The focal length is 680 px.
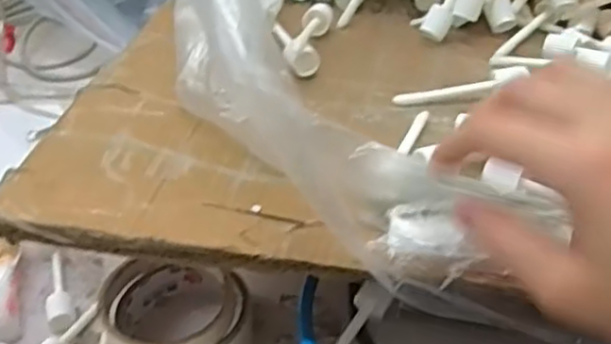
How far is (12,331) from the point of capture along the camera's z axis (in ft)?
1.547

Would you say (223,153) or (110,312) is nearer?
(223,153)

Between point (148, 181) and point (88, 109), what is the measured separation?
8.3cm

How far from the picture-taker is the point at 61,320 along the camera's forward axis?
1.566 feet

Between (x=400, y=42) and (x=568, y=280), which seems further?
(x=400, y=42)

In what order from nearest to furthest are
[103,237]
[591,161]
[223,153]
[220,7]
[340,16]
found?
[591,161], [220,7], [103,237], [223,153], [340,16]

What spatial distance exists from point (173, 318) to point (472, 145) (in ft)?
1.027

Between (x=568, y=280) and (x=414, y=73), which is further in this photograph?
(x=414, y=73)

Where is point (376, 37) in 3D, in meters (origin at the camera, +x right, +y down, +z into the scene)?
(0.051, -0.096, 0.488)

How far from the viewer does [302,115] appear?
0.970 ft

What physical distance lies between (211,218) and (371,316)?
0.104 m

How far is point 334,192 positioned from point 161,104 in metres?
0.169

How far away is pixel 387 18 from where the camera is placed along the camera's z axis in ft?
1.665

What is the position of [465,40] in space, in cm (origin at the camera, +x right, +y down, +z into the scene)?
(11.2, -9.3, 47.6)

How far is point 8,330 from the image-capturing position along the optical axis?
18.43 inches

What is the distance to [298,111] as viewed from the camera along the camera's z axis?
0.295 metres

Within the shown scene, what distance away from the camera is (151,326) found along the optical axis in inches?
18.87

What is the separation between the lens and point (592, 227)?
0.211 meters

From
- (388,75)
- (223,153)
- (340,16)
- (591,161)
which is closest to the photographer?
(591,161)

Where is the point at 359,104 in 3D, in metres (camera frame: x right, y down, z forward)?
(0.034, -0.042, 0.423)

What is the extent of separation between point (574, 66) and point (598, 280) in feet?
0.267

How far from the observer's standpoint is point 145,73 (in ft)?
1.483

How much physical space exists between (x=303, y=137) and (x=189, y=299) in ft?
0.818
